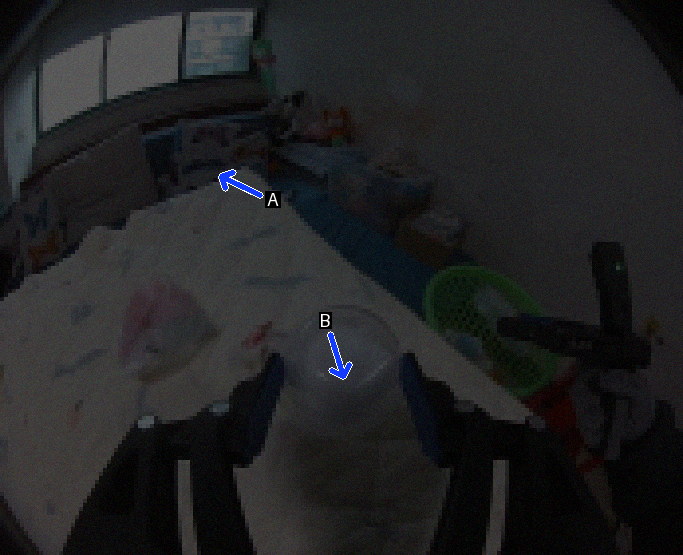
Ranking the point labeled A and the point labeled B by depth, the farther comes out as the point labeled A.
